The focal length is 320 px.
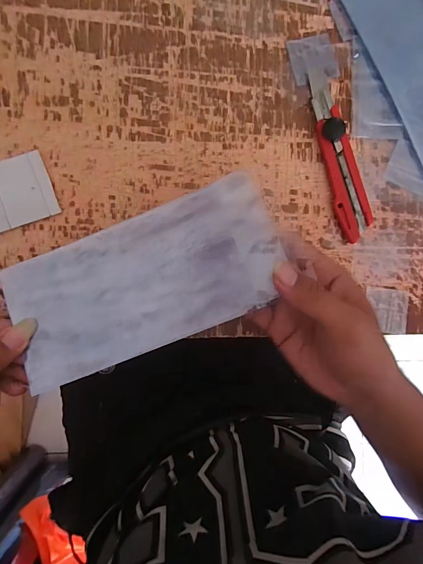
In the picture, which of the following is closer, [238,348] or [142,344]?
[142,344]

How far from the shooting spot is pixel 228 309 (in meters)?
0.255

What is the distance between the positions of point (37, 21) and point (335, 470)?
1.835 ft

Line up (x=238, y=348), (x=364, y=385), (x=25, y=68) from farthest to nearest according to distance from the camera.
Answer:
(x=238, y=348) → (x=25, y=68) → (x=364, y=385)

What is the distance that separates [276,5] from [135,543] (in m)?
0.511

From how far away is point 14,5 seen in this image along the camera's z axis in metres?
0.297

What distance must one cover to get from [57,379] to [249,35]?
0.365 metres

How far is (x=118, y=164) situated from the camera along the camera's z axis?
11.97 inches

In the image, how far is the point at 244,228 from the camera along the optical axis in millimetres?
251

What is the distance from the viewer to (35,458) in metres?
1.107

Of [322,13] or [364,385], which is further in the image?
[322,13]

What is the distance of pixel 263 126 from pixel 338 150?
77mm

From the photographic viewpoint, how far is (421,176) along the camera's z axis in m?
0.322

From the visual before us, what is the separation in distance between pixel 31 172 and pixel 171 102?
14.4 centimetres

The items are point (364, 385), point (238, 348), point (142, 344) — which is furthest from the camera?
point (238, 348)

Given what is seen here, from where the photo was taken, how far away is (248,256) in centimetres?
25.2

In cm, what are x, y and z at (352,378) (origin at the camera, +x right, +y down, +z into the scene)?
(10.4, 7.1, 23.6)

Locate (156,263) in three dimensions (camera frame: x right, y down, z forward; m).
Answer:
(-0.043, -0.015, 0.259)

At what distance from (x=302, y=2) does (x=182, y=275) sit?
1.026 feet

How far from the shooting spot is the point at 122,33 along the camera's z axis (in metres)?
0.305

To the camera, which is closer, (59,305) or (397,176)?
(59,305)

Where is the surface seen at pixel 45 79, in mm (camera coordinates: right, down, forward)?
(-151, -186, 298)

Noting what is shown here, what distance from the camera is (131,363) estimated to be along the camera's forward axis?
44.1 centimetres
